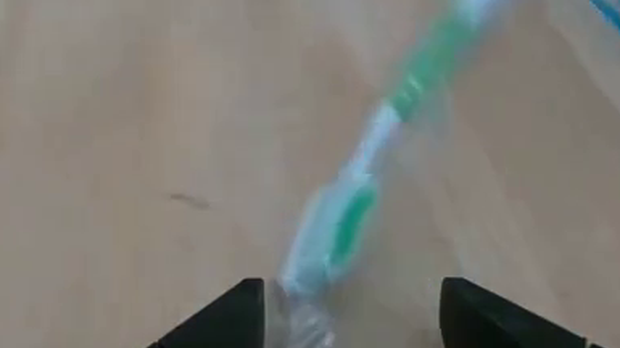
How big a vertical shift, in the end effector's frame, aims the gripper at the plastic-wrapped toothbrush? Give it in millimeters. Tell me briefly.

Target offset 7 millimetres up.

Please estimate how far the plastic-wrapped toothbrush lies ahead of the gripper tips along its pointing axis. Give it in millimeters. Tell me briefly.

Looks like 36 millimetres.

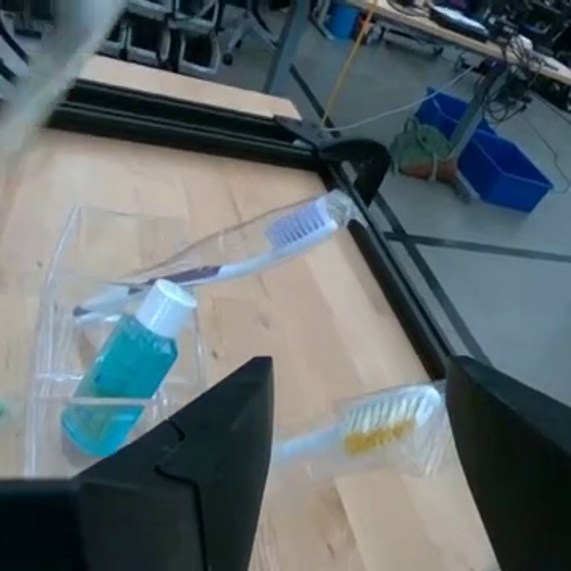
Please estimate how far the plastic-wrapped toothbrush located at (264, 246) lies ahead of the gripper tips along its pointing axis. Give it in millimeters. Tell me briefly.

Looks like 120 millimetres.

